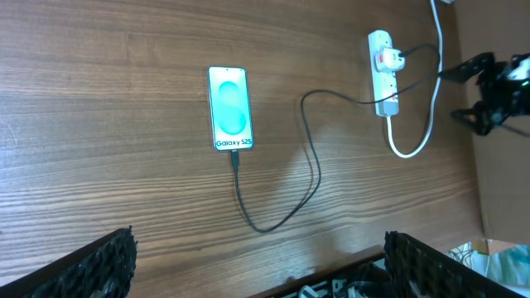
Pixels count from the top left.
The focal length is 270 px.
the phone near (227,78) est. width ... 7.0 centimeters
length of the phone near (227,78) ... 14.3 centimeters
the socket near (379,40) to the phone near (227,78) dist ... 40.2 centimeters
farthest of the phone near (227,78) and the socket near (379,40) ... the socket
